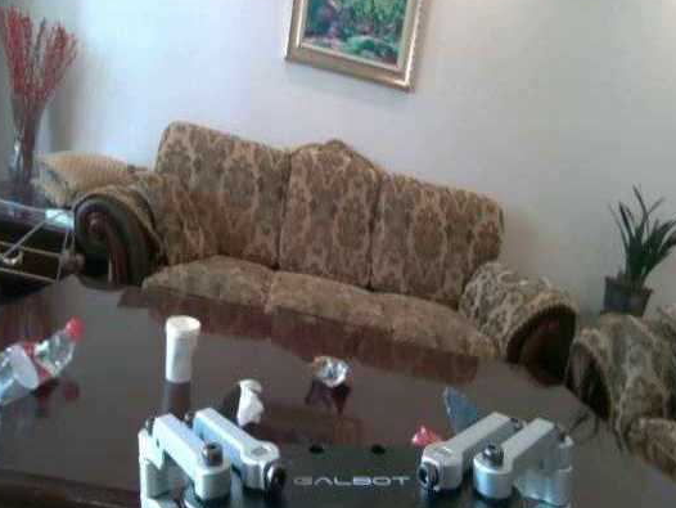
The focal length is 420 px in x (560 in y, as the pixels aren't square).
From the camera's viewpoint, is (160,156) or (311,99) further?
(311,99)

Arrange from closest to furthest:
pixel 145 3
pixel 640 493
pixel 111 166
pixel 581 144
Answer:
1. pixel 640 493
2. pixel 111 166
3. pixel 145 3
4. pixel 581 144

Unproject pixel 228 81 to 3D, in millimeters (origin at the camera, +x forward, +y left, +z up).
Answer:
(2576, 688, 807)

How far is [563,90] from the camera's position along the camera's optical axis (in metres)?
2.771

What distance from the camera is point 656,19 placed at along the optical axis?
2.773 metres

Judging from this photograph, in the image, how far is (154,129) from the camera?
255.8cm

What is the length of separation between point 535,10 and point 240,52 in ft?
6.108

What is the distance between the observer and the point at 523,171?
2.807 metres

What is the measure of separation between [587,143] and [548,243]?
1.795ft

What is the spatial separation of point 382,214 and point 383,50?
0.804 metres

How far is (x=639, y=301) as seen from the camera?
8.649 ft

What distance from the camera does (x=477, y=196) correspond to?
8.301 ft

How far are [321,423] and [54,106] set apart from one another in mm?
2534

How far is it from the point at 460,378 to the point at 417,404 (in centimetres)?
28.8

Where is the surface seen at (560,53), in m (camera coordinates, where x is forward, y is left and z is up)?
(2.742, -1.423, 0.962)

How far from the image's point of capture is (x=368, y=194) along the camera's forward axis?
246.4 centimetres

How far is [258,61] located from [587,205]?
2278 mm

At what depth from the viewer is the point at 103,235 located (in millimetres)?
1726

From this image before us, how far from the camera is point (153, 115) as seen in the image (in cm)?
254.9

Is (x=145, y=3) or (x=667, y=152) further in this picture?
(x=667, y=152)

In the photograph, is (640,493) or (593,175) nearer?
(640,493)

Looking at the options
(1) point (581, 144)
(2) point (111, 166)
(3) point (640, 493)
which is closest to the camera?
(3) point (640, 493)

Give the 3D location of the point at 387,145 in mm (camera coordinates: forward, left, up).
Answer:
(2715, -315, 523)
